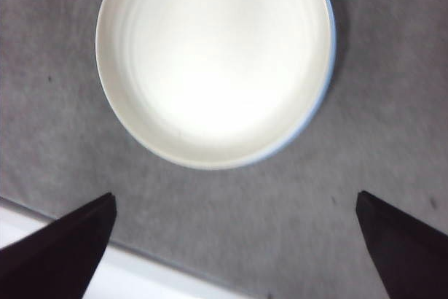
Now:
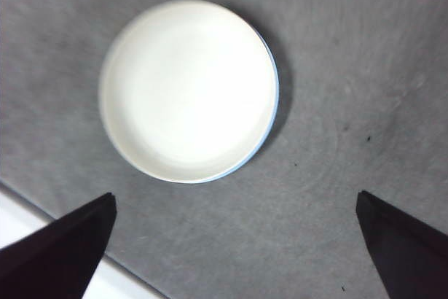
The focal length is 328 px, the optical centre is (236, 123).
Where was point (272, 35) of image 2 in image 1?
out of view
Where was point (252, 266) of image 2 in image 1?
[230, 200]
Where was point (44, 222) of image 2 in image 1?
[10, 211]
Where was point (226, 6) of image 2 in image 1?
out of view
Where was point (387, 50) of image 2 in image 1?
out of view
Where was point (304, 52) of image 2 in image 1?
out of view
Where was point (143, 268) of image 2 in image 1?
[119, 232]
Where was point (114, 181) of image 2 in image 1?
[66, 149]
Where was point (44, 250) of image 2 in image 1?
on the gripper
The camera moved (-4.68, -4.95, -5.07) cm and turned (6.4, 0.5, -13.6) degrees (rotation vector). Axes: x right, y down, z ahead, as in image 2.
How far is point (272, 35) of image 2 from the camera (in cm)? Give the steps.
In image 1: out of view, so can't triangulate
Depth ≈ 38.0 cm
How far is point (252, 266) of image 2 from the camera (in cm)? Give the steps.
In image 1: (230, 200)
Lens distortion: small
Corrected for the turn = (230, 200) rotated by (-6.4, -0.5, 13.6) degrees = (204, 235)
Shift in x = 204 - 252 = -48 px
Pixels from centre = 204 - 236 = -32 px
Depth = (focal length * move right - pixels from centre * move ahead) / shift = (328 * (-4.68) - (-32) * (-5.07)) / (-48) = (-1535.04 - 162.24) / (-48) = -1697.28 / (-48) = 35.4 cm
